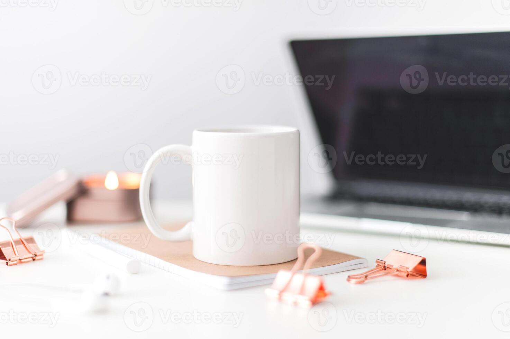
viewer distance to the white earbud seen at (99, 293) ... 20.0 in
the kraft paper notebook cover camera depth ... 21.4 in
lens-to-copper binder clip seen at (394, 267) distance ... 22.3 in
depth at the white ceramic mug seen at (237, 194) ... 21.8 in
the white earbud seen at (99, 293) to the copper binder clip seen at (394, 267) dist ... 8.3 in
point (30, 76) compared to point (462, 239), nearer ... point (462, 239)
